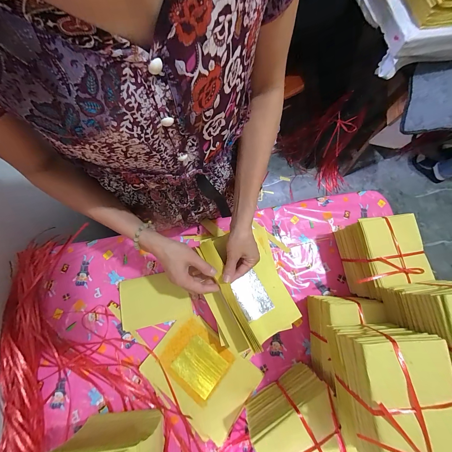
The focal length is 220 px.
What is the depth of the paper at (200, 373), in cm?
49.9
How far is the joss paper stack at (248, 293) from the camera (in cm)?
45.3
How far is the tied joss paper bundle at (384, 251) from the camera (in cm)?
51.0
